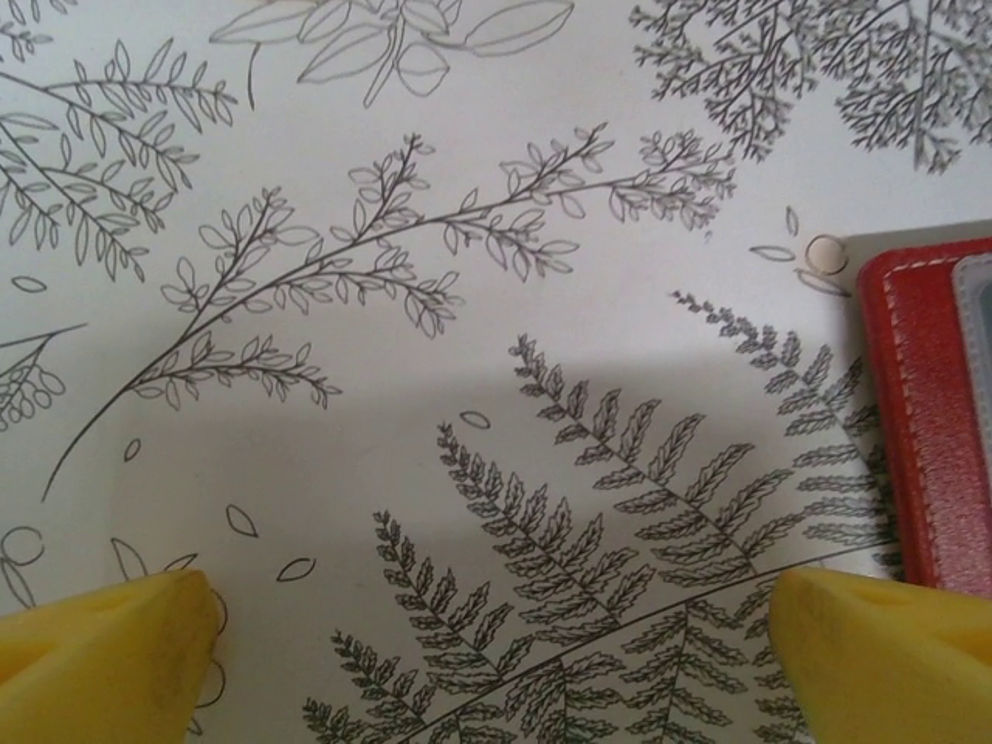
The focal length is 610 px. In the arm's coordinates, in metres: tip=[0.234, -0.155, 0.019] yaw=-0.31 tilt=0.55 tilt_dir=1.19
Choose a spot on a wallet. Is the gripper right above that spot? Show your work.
Wallet: at (927, 329)
Going straight down, the gripper lands at: (510, 581)
Gap right in the image ≈ 0.068 m
Gap up in the image ≈ 0.041 m
Image right, in the arm's axes = (cos(yaw), sin(yaw)) = (cos(-0.31), sin(-0.31)) = (0.952, -0.305)
Image up, in the arm's axes = (-sin(yaw), cos(yaw)) = (0.305, 0.952)
Move = gap right × image right + gap up × image up = 0.068 × (0.952, -0.305) + 0.041 × (0.305, 0.952) = (0.077, 0.018) m
Goal = tip + move = (0.234, -0.155) + (0.077, 0.018) = (0.311, -0.137) m
Distance to move = √(0.077² + 0.018²) = 0.079 m
Lined up (within 0.02 m)? 0.079 ≥ 0.02, so no
